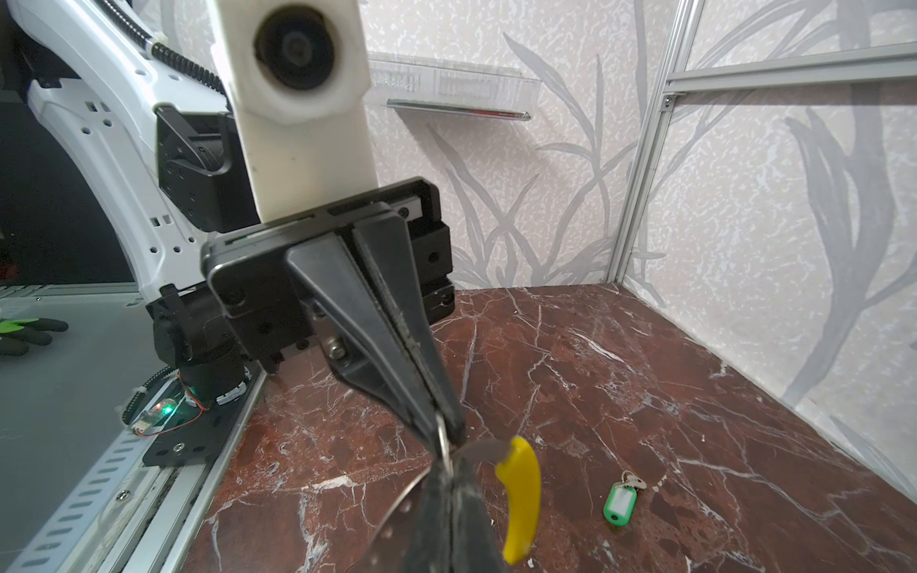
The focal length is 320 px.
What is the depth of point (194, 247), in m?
0.348
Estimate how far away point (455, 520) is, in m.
0.070
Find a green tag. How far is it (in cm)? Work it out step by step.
Location: (622, 498)
Edges: (612, 524), (625, 487)
Size in the image = √((625 − 612)² + (524 − 487)²) = 39 px
Real size ≈ 3.6 cm
Distance from the camera = focal length × real size ÷ size in the image = 320 × 3.6 ÷ 39 = 29.5 cm
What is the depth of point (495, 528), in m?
0.298
